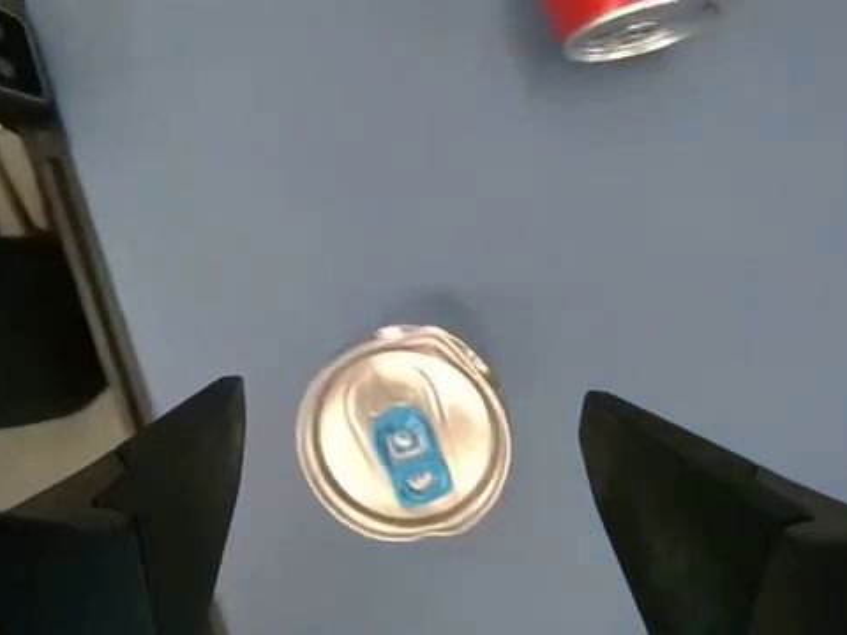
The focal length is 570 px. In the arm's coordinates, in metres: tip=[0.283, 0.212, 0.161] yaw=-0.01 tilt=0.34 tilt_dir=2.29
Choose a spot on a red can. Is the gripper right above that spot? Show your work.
Red can: at (607, 29)
Going straight down, the gripper lands at: (473, 323)
Offset right in the image ≈ 0.050 m
Offset up in the image ≈ 0.117 m
Image right, in the arm's axes = (cos(yaw), sin(yaw)) = (cos(-0.01), sin(-0.01)) = (1.000, -0.010)
Image up, in the arm's axes = (-sin(yaw), cos(yaw)) = (0.010, 1.000)
Move = offset right · image right + offset up · image up = 0.050 · (1.000, -0.010) + 0.117 · (0.010, 1.000) = (0.051, 0.117) m
New position = tip + move = (0.283, 0.212) + (0.051, 0.117) = (0.334, 0.329) m
Length of the move = √(0.051² + 0.117²) = 0.128 m
Lined up (within 0.02 m)? 0.128 ≥ 0.02, so no
